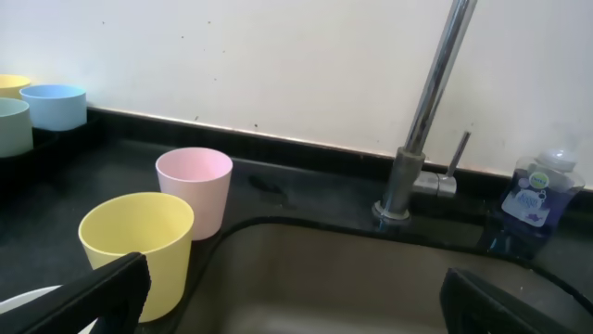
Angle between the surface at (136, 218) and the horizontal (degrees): 79
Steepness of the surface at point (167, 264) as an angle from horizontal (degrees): 86
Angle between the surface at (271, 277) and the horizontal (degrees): 17
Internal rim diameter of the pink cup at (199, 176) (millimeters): 65
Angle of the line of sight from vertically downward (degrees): 62
